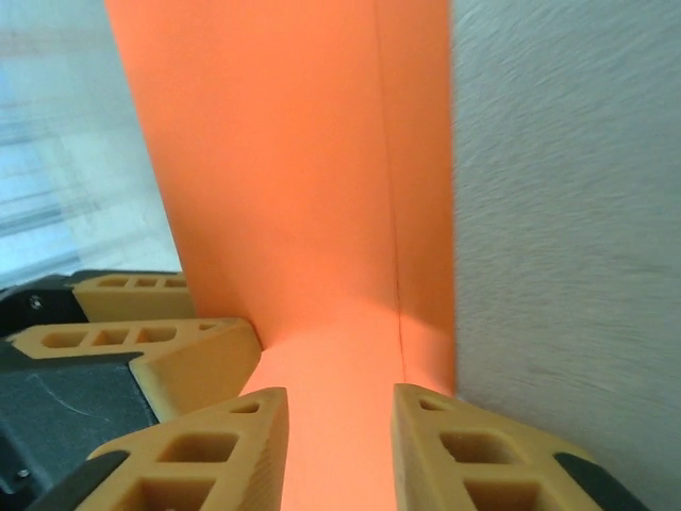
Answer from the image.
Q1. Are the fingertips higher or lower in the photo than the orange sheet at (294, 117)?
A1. Lower

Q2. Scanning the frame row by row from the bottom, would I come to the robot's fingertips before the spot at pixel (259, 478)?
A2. No

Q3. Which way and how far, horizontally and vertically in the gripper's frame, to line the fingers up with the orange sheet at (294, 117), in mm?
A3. Left: 11mm, then up: 57mm

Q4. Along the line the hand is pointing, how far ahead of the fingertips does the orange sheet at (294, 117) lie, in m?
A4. About 0.031m

